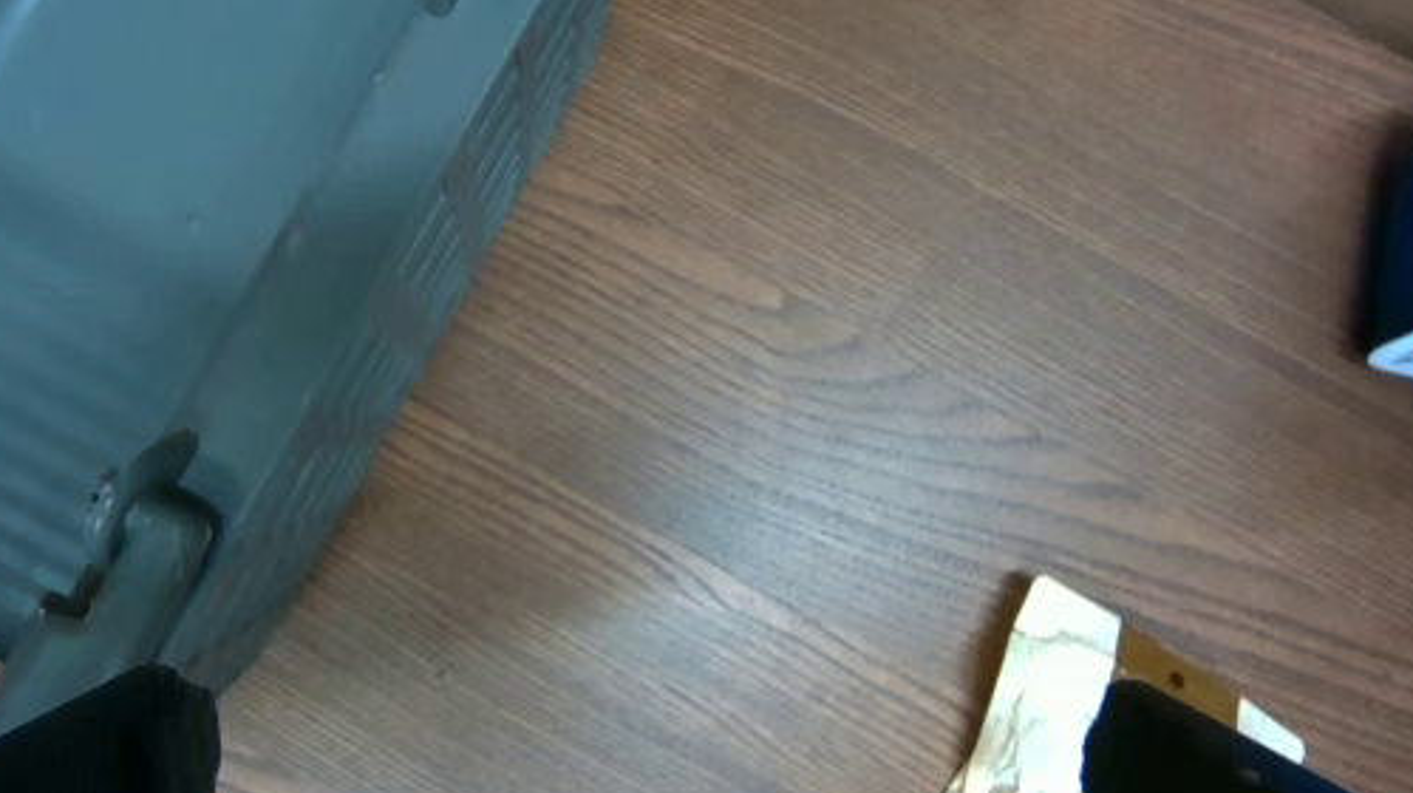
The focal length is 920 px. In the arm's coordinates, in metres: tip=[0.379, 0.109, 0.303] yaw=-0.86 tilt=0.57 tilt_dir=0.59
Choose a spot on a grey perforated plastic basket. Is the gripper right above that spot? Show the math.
Grey perforated plastic basket: pixel (145, 120)
Where the gripper would land: (585, 549)
Offset right in the image ≈ -0.196 m
Offset up in the image ≈ 0.185 m
Image right, in the arm's axes = (cos(yaw), sin(yaw)) = (cos(-0.86), sin(-0.86)) = (0.652, -0.758)
Image up, in the arm's axes = (-sin(yaw), cos(yaw)) = (0.758, 0.652)
Move = offset right × image right + offset up × image up = -0.196 × (0.652, -0.758) + 0.185 × (0.758, 0.652) = (0.012, 0.269) m
Goal = tip + move = (0.379, 0.109) + (0.012, 0.269) = (0.391, 0.378) m
Distance to move = √(0.012² + 0.269²) = 0.269 m
Lined up (within 0.02 m)? 0.269 ≥ 0.02, so no
